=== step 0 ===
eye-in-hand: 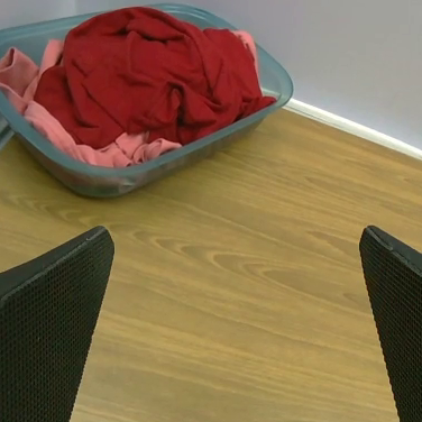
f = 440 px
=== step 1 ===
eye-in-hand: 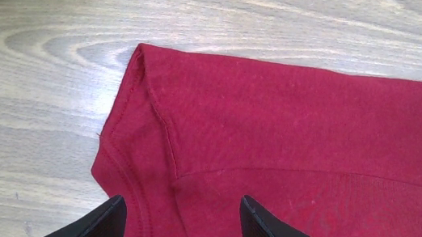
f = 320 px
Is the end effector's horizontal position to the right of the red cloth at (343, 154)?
no
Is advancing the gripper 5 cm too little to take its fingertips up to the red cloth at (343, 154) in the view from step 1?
yes
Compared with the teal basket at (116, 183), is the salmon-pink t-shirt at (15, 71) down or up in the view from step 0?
up
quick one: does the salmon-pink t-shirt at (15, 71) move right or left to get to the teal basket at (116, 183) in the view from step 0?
right
